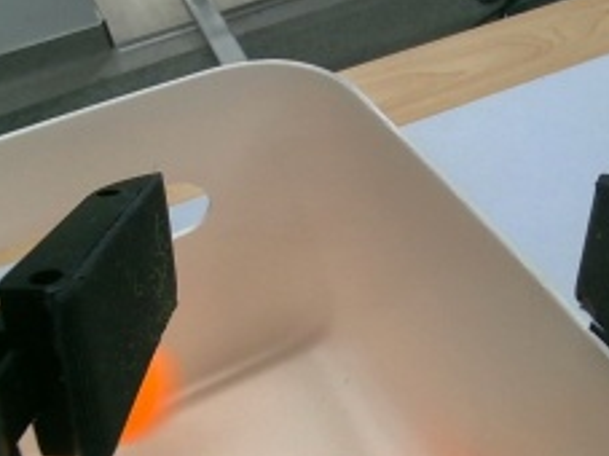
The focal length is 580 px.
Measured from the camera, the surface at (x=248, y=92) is 18.4 centimeters away.
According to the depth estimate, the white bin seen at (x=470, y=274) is 14.8 centimeters from the camera.
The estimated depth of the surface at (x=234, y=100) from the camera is 18.4 centimeters.
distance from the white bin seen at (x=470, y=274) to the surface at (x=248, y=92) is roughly 8.8 centimeters
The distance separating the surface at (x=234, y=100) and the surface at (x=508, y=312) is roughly 10.4 centimeters.
